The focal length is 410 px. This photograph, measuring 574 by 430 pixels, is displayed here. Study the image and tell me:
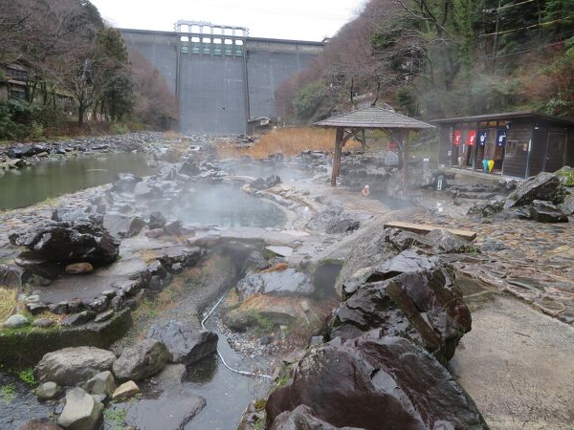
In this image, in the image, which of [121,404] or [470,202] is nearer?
[121,404]

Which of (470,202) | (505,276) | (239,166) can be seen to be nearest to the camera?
(505,276)

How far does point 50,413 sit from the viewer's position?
372 cm

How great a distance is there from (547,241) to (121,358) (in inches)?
235

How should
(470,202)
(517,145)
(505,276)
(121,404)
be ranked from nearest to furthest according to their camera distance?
(121,404), (505,276), (470,202), (517,145)

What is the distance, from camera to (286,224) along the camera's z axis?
35.8 ft

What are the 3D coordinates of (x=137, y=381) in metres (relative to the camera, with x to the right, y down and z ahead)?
(-1.48, 1.66, 4.13)

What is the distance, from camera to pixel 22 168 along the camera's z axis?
17988 mm

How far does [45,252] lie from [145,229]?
307 centimetres

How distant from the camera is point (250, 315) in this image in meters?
5.47

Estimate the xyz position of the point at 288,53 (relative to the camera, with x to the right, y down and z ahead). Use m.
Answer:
(0.25, -25.91, 66.69)

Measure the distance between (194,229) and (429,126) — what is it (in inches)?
321

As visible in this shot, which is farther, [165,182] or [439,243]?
[165,182]

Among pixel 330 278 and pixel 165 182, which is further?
pixel 165 182

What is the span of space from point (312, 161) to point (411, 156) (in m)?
5.88

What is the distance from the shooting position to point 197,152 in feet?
85.5

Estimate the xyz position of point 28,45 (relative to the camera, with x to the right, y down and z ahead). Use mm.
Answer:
(-16211, -10642, 26117)

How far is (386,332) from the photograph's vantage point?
8.29ft

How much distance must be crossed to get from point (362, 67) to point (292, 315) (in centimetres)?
2285

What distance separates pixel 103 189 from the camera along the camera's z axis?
1343 centimetres

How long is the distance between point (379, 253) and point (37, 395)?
392 cm

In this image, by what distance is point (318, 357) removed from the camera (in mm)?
2239

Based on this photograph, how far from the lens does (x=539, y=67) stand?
70.9ft
